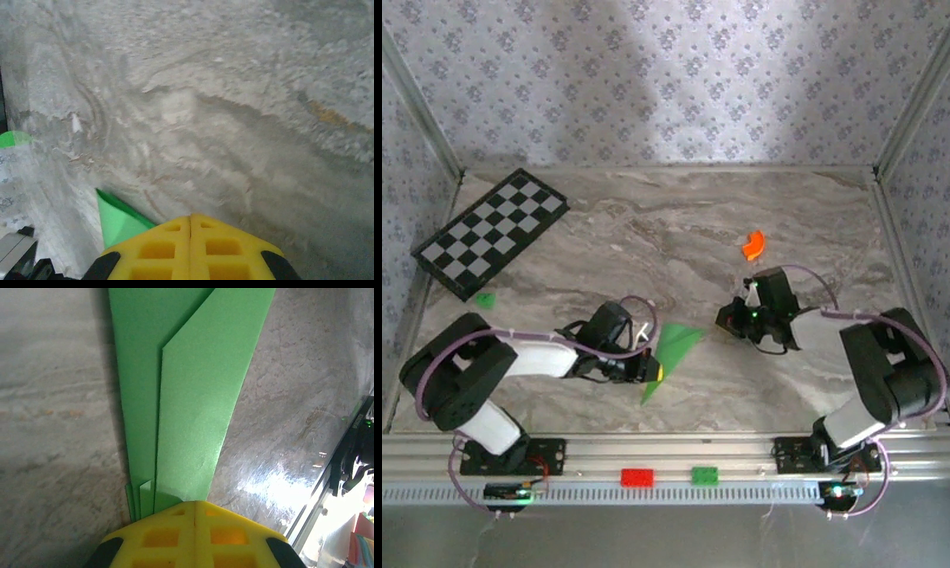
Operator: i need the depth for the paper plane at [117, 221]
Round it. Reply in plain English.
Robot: The distance between the lens and the paper plane at [117, 221] is 16 cm.
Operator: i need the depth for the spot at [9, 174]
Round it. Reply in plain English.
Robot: The distance between the lens and the spot at [9, 174] is 62 cm.
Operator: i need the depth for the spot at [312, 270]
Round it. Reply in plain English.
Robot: The distance between the lens and the spot at [312, 270] is 8 cm.
